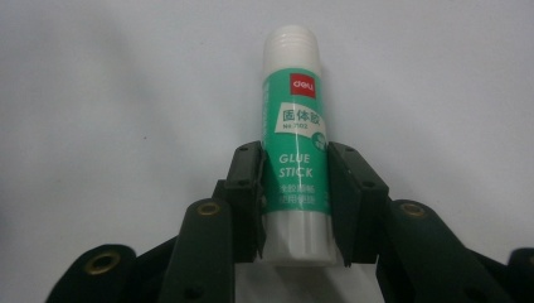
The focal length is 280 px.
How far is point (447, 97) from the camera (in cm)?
13.0
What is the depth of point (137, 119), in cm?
13.2
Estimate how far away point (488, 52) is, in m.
0.142
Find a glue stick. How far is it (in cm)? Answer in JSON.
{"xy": [299, 243], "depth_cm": 6.8}
